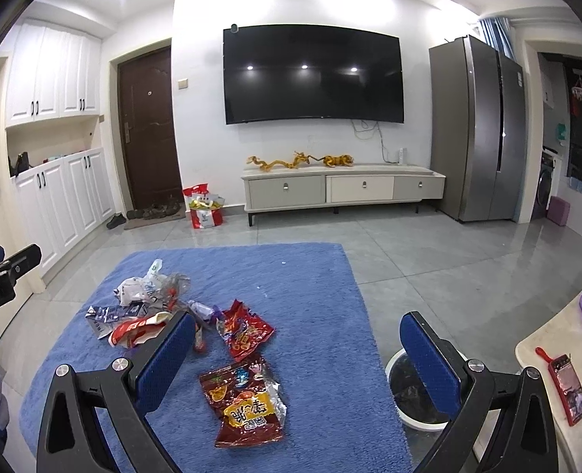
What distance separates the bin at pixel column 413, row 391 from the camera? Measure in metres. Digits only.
0.507
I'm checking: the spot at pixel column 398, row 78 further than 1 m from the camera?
Yep.
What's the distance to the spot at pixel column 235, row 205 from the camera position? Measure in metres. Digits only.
2.133
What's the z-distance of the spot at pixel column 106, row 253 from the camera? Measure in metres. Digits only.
1.668
